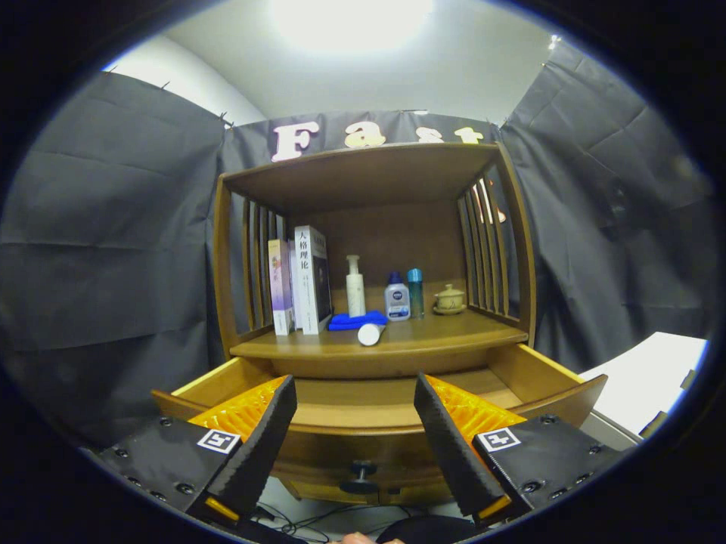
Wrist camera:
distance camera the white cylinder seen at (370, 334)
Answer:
391 mm
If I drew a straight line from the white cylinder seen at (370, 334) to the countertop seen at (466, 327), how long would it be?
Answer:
201 mm
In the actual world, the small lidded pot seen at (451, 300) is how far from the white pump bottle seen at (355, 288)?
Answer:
245 mm
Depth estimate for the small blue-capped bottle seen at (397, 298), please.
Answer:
597 mm
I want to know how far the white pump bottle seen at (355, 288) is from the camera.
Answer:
608 mm
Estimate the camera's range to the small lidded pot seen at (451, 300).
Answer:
595 mm
